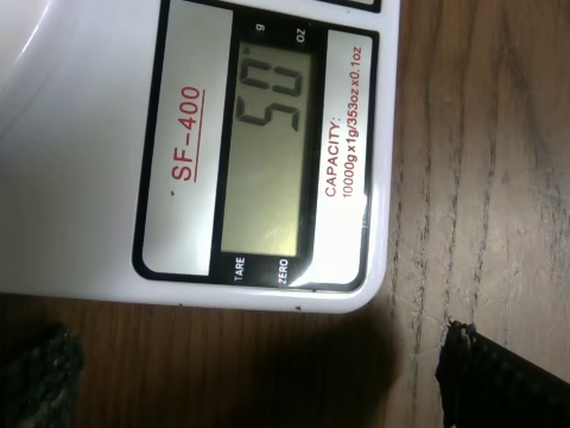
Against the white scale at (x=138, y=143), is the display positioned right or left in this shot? right
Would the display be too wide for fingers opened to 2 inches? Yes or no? no
